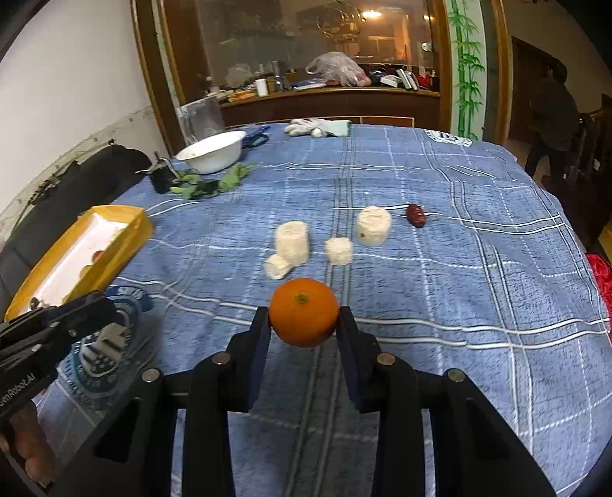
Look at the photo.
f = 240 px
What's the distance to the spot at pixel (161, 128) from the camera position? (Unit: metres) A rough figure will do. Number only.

1.13

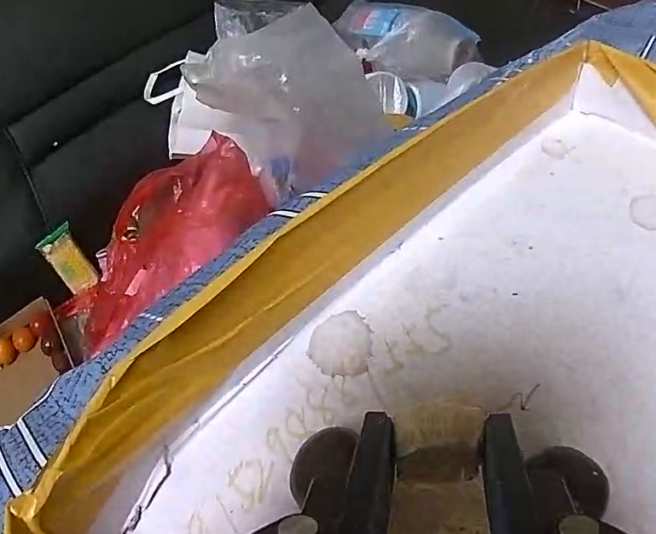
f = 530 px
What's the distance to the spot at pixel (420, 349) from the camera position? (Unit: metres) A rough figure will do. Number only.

0.17

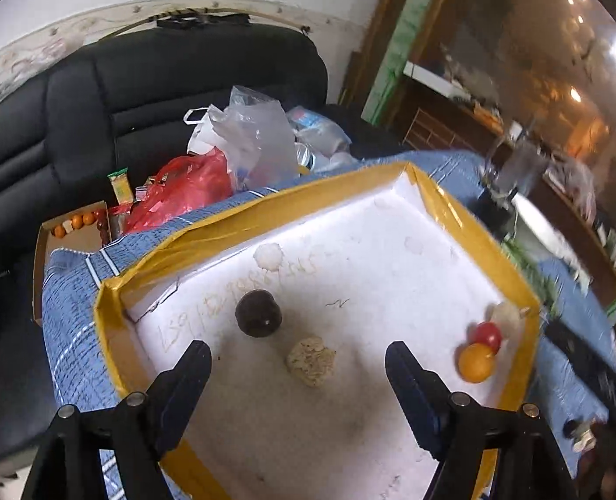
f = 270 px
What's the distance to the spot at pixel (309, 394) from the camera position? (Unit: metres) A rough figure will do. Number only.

0.14

